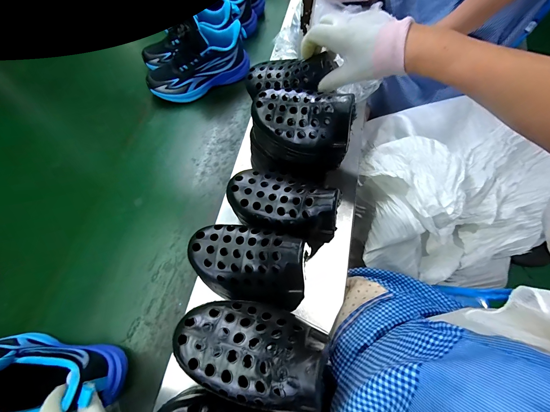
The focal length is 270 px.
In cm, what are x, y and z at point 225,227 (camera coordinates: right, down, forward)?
(-6.4, 2.8, 34.5)

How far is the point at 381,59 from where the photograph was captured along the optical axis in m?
0.306

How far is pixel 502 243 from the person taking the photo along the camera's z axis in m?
0.649

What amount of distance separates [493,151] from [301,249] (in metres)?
0.685

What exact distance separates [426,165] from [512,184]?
0.293 metres

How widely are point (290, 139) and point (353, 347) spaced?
0.284 m

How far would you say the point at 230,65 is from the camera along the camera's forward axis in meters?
0.590

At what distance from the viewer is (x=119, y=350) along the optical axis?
392 millimetres

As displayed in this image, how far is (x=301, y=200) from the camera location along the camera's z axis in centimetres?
32.4

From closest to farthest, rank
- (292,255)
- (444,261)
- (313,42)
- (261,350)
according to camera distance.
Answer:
(261,350) < (292,255) < (313,42) < (444,261)

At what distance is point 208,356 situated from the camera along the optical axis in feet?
0.768

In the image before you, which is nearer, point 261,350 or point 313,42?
point 261,350

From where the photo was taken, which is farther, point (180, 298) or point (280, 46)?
point (280, 46)

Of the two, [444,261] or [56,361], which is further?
[444,261]

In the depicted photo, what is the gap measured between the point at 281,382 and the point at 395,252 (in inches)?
14.82

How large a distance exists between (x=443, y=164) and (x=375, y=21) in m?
0.377

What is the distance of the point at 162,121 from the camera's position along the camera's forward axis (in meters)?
0.600

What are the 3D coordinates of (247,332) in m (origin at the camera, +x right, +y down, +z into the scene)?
(-0.026, 0.118, 0.247)

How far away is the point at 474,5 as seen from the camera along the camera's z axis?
60.3cm

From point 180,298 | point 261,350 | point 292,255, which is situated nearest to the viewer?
point 261,350

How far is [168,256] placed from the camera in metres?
0.467

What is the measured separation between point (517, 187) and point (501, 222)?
10.8 centimetres

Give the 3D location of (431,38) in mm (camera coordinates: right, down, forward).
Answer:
(162, -174, 275)
